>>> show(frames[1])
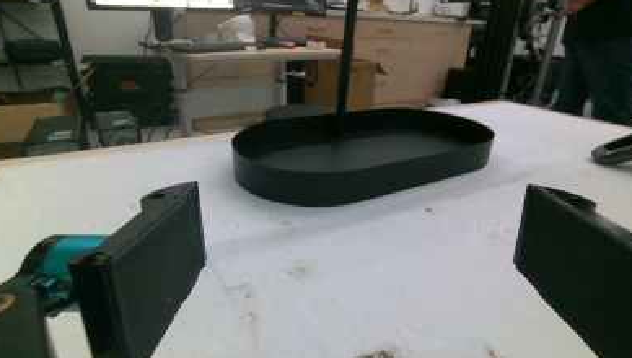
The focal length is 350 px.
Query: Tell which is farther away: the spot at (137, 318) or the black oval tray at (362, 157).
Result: It would be the black oval tray at (362, 157).
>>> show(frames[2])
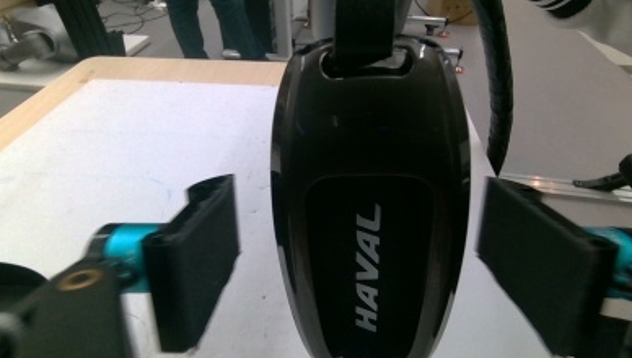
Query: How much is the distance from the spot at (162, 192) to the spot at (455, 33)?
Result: approx 116.6 in
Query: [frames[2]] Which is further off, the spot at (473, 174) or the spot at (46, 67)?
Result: The more distant is the spot at (46, 67).
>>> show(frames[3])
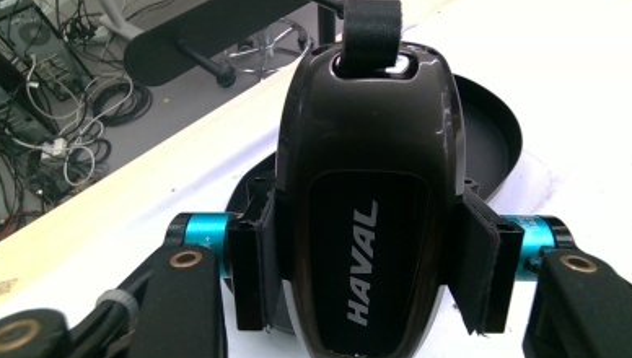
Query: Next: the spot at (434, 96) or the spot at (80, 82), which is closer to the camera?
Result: the spot at (434, 96)
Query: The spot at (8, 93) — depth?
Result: The camera is 44.3 in from the spot at (8, 93).
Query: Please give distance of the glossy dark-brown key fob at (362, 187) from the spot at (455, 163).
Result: Approximately 0.9 in.
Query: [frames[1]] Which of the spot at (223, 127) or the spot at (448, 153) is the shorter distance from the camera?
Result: The spot at (448, 153) is the nearer one.
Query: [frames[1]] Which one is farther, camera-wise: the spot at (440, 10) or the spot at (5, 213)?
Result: The spot at (440, 10) is more distant.
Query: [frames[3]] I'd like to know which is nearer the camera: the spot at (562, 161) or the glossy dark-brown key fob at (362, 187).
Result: The glossy dark-brown key fob at (362, 187) is nearer.
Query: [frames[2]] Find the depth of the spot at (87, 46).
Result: 49.3 in or so.
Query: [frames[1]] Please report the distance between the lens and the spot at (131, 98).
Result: Approximately 94.6 in.
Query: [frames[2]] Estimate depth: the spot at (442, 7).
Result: Looks like 111.9 in.
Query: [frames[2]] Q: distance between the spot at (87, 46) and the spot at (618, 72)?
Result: roughly 109.6 in
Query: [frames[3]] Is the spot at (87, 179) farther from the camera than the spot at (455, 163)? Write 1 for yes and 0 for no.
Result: 1
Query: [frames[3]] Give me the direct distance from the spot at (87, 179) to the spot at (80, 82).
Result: About 18.4 in, straight-line.
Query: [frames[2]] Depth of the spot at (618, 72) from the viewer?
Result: The depth is 82.6 in.
